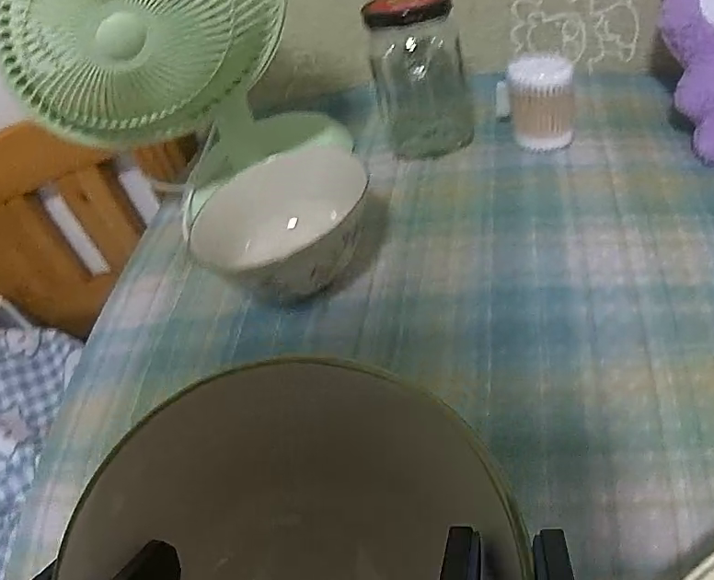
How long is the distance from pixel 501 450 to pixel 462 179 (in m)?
0.246

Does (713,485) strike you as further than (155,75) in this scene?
No

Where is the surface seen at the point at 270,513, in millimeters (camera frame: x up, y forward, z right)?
(-64, 159, -28)

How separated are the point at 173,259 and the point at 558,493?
37.8 cm

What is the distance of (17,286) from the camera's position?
34.91 inches

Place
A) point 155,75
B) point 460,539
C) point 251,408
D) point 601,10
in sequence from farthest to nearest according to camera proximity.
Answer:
point 601,10 > point 155,75 > point 251,408 > point 460,539

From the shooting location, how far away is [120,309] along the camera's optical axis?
46.8 centimetres

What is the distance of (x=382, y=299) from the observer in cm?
38.1

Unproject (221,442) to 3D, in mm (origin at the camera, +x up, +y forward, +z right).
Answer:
(-41, 155, -40)

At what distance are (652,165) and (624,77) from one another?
5.92 inches

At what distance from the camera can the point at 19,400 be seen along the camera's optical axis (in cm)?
78.2

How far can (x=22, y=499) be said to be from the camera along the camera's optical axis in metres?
0.628

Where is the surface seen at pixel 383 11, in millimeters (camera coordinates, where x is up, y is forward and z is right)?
(217, 407, 8)

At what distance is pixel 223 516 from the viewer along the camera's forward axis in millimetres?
157

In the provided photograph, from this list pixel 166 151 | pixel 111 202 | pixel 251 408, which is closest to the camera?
pixel 251 408

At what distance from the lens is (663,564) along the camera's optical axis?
0.695ft

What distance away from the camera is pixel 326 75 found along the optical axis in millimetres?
593

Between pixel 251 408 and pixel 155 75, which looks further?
pixel 155 75

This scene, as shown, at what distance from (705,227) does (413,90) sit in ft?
0.803

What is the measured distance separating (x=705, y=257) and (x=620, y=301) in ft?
0.255

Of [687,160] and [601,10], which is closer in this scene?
[687,160]

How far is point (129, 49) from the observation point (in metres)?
0.328

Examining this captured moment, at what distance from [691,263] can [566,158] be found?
15.1cm
